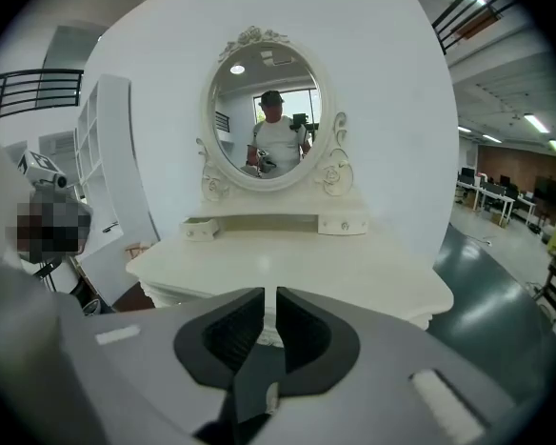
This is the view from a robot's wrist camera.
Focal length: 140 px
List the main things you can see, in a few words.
White vanity table, oval mirror, person's reflection, shelves, black gripper, office desks
Could you tell me how far apart point (306,174) and the matching small drawer at (341,226) really are in millimeters? Tell me briefly.
Just about 235mm.
What distance separates point (215,220) from the camera in millimeters? Tell me briefly.
Point (215,220) sits about 564mm away.
Compare the depth of point (236,183) and the matching small drawer at (341,226); which is closer to the camera? Tell me briefly.
The closer one is the matching small drawer at (341,226).
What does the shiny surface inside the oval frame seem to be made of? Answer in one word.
Glass
Find out if point (193,111) is farther than 400mm from the camera
Return a boolean.
true
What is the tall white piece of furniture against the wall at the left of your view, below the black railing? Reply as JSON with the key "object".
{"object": "shelving unit"}
